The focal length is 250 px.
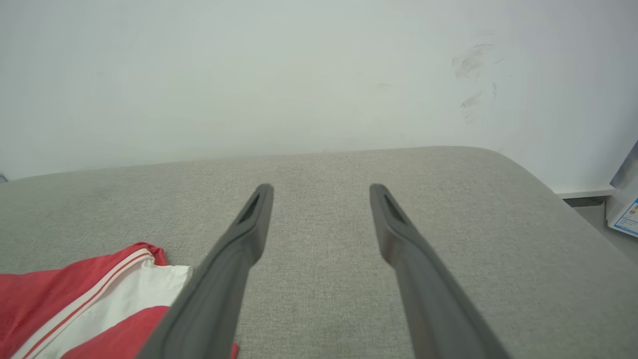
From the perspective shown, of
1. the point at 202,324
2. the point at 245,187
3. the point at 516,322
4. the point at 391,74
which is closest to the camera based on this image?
the point at 202,324

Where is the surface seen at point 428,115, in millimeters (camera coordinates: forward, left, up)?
(592, -270, 147)

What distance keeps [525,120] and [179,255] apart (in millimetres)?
784

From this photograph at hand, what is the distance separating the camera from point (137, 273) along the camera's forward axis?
0.745 ft

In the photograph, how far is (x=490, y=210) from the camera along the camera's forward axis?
0.988 ft

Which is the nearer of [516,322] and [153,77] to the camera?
[516,322]

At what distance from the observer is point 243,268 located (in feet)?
0.248

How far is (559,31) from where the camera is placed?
1.602 feet

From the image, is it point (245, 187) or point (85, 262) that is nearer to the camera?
point (85, 262)

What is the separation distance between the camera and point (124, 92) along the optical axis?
56.3cm

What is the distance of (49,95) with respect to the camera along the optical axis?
0.567 meters

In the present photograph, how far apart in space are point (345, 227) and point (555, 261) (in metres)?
0.217

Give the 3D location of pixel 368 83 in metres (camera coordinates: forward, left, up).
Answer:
(0.552, -0.114, 0.212)

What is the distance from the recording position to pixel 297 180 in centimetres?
37.4

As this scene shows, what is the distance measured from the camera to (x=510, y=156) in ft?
2.129

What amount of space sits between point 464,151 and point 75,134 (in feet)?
3.085

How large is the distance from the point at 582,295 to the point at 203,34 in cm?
69.7

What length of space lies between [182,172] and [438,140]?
593mm

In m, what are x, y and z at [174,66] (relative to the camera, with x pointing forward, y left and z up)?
(0.534, 0.321, 0.245)

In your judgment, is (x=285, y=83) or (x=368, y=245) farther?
(x=285, y=83)

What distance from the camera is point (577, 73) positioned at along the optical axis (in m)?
0.532

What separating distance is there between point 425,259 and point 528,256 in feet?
0.856

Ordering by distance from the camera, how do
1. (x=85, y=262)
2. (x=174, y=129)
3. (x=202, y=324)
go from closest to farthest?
(x=202, y=324), (x=85, y=262), (x=174, y=129)
